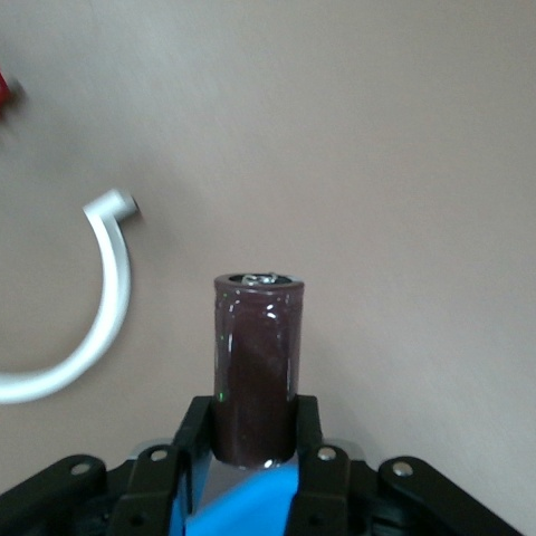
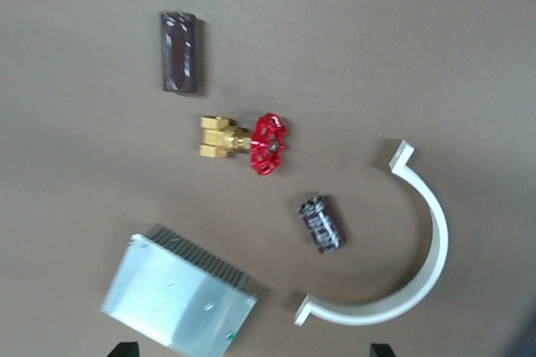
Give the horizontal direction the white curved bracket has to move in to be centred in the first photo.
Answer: Right.
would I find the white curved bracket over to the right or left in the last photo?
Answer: Right.
